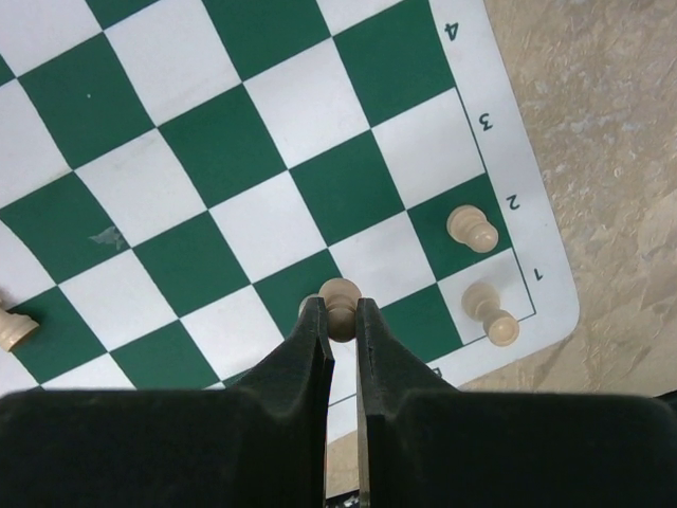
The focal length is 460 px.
- From where the camera is, is the point at (x=417, y=367) the more distant one compared to the point at (x=172, y=319)?
= Nope.
- From where the camera is, is the point at (x=182, y=352) the more distant one compared to the point at (x=319, y=126)?
= Yep.
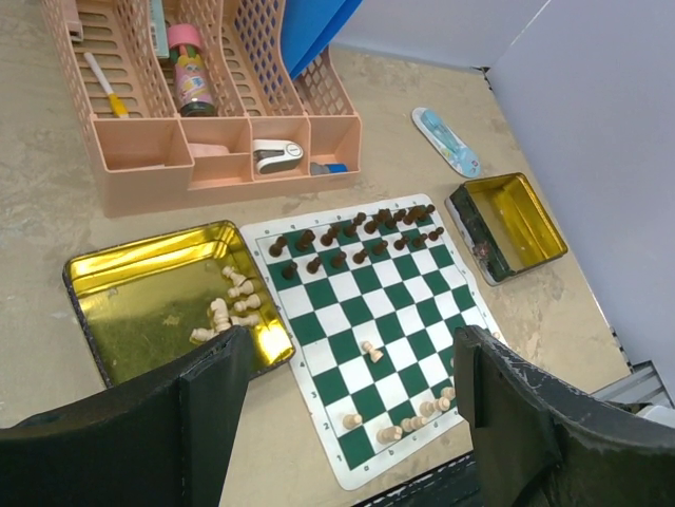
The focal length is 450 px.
- From where the camera is, is the point at (x=53, y=132) the more distant one compared to the point at (x=411, y=175)?
= Nope.
- From where the camera is, is the point at (x=622, y=126) the more distant one compared to the point at (x=199, y=60)?
= Yep.
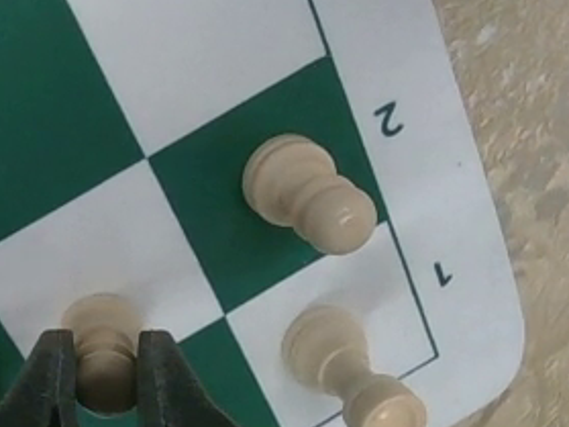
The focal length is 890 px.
- From where the camera is, is the point at (x=339, y=235) the more distant one compared to the point at (x=535, y=92)?
= Nope.
- From where the camera is, is the point at (x=270, y=336) the more distant one compared to the point at (x=107, y=203)?
= Yep.
